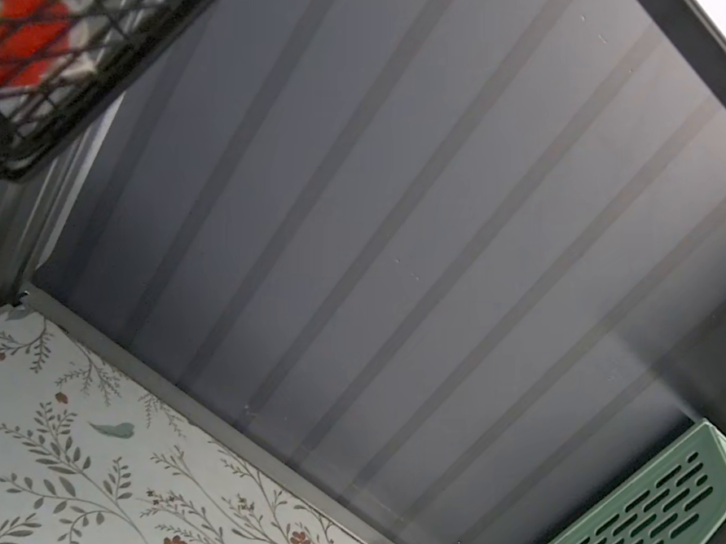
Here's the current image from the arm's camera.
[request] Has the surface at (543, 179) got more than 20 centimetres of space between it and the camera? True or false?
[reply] true
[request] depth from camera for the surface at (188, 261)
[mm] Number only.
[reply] 473
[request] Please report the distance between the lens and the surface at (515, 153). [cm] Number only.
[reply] 37.4
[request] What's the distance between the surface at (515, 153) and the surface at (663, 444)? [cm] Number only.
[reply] 25.6
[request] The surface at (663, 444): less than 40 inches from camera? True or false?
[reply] true
